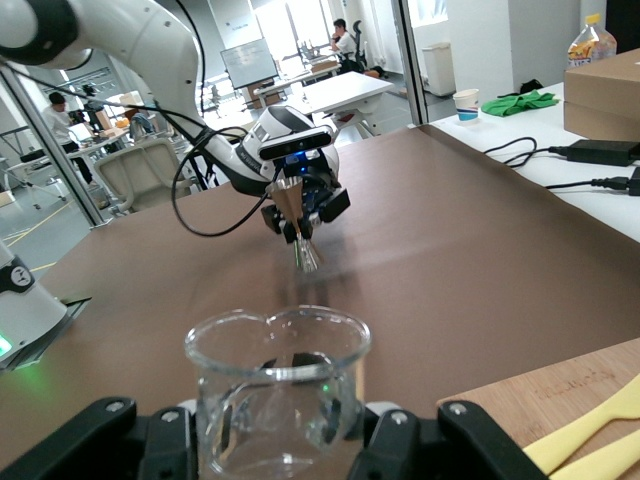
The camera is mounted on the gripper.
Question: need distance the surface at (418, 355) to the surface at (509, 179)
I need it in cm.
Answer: 47.8 cm

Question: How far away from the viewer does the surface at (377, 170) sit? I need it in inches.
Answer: 40.0 in

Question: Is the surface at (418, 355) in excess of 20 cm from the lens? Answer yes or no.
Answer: yes

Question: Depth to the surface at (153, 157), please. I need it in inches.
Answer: 87.2 in

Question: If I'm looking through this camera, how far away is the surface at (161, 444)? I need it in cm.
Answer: 9.9 cm

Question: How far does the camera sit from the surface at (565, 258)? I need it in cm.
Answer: 51.0 cm

